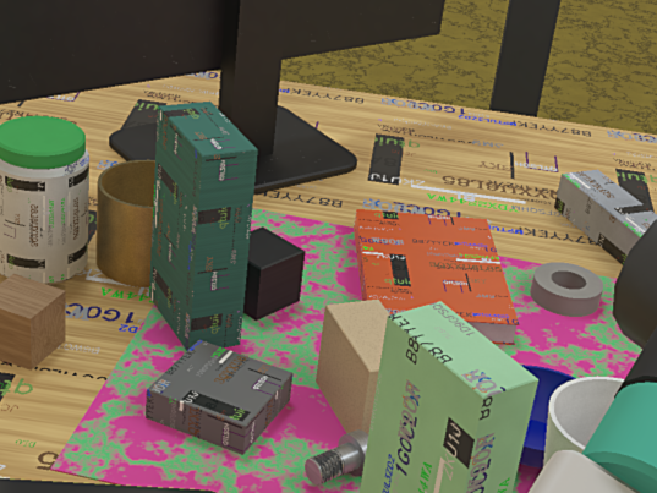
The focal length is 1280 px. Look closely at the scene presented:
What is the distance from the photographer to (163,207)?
3.310 feet

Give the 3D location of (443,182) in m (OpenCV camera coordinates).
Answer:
(0.120, -0.066, 1.328)

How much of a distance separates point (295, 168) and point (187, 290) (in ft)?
1.113

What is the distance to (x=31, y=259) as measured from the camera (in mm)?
1052

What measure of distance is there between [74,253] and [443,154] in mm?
477

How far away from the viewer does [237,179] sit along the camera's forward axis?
94.4cm

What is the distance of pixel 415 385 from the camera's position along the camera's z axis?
0.741 m

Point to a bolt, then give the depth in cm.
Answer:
(339, 459), 87.8 cm

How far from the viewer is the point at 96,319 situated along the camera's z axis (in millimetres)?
1037

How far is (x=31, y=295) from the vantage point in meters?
0.972

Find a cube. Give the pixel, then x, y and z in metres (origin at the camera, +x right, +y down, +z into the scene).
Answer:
(272, 274), at (-0.046, 0.023, 1.046)

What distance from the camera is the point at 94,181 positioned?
1245 millimetres

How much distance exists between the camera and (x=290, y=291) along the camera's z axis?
1075 mm

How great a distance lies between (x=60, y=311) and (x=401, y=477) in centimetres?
34.1

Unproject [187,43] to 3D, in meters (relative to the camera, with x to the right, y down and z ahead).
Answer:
(-0.134, -0.194, 1.225)
